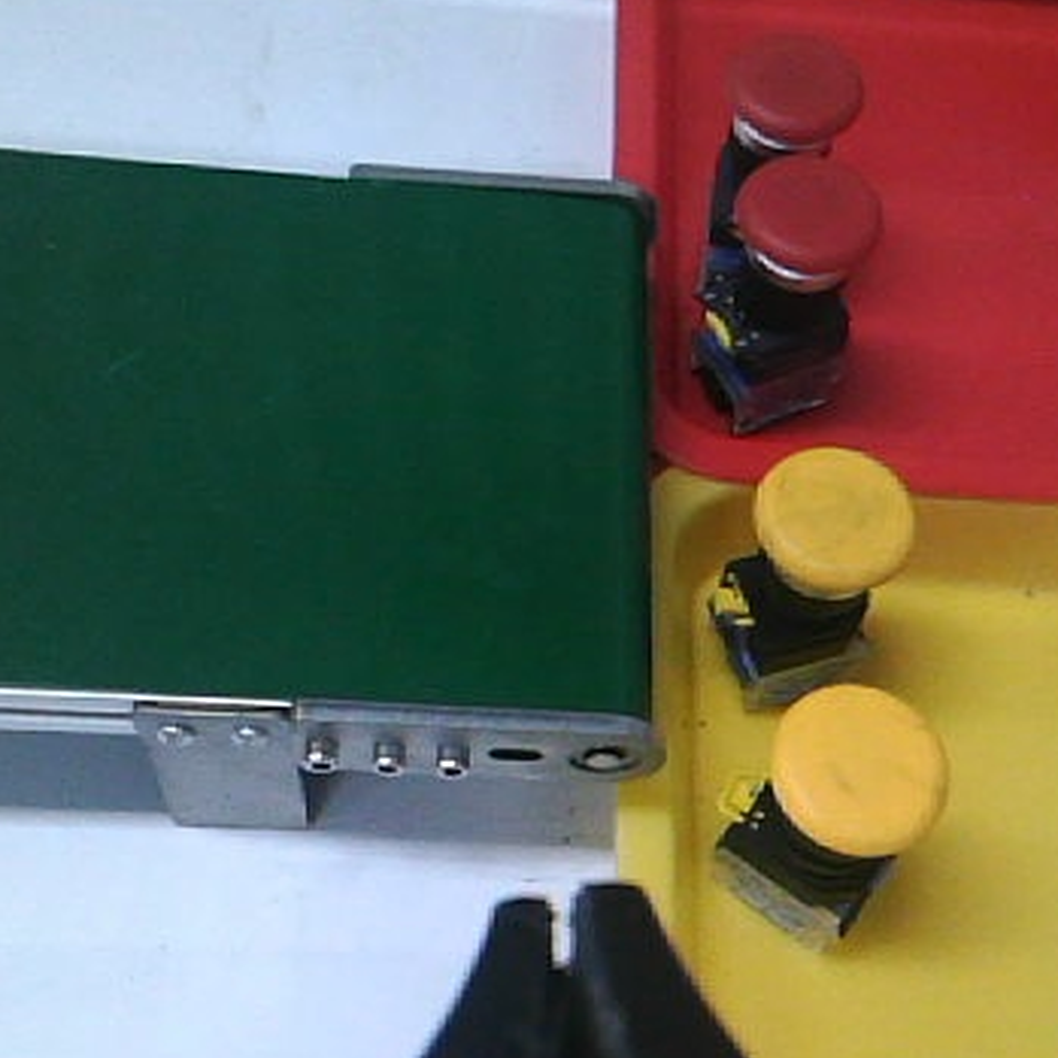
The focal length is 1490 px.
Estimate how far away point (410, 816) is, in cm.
38.0
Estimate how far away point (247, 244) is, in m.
0.374
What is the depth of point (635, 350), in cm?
37.1
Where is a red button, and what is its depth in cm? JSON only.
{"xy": [795, 89], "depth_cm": 40.2}
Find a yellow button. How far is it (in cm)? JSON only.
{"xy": [856, 759], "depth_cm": 31.1}
